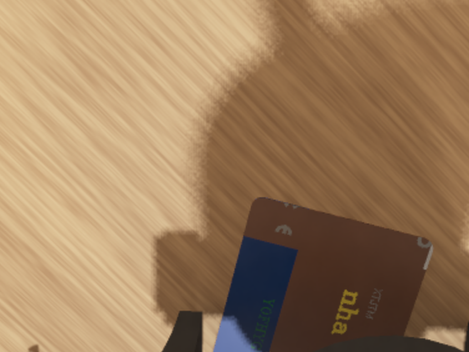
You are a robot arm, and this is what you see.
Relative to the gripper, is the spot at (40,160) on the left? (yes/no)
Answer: yes
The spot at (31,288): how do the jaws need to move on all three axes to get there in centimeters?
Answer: left 9.3 centimeters, up 1.1 centimeters, forward 0.6 centimeters
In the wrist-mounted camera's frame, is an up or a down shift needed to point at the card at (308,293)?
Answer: up
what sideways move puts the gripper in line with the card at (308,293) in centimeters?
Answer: left 0.7 centimeters
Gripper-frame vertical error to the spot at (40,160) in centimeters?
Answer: up 5.2 centimeters
